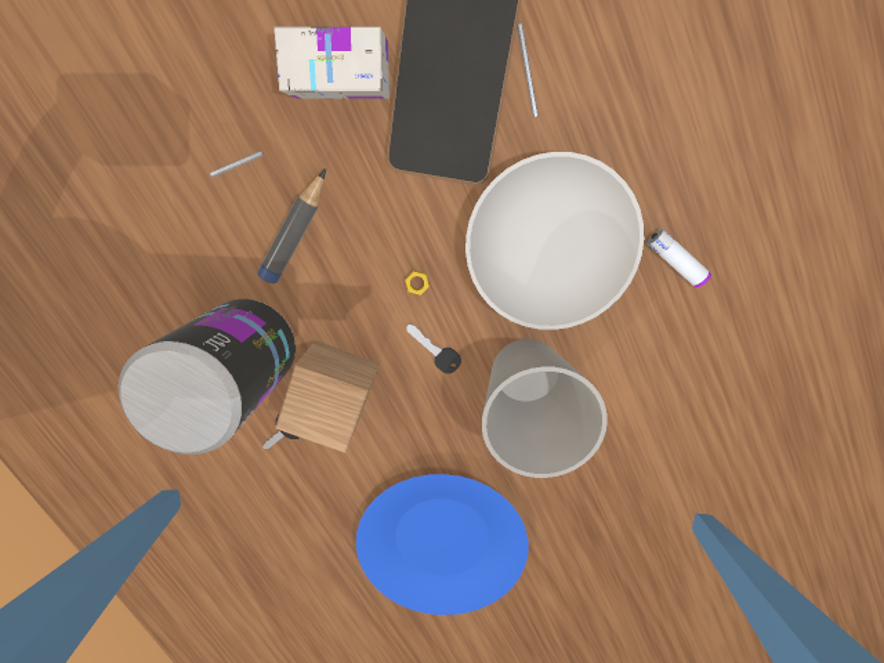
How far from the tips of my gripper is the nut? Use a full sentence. Measured at the fingertips, my distance to the nut is 28.4 cm.
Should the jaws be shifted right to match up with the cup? Yep
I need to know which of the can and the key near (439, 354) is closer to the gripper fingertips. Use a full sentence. Between the can and the key near (439, 354), my fingertips are closest to the can.
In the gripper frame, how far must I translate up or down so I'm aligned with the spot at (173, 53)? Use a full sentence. The gripper-frame vertical offset from the gripper line to the spot at (173, 53) comes out to 14.0 cm up.
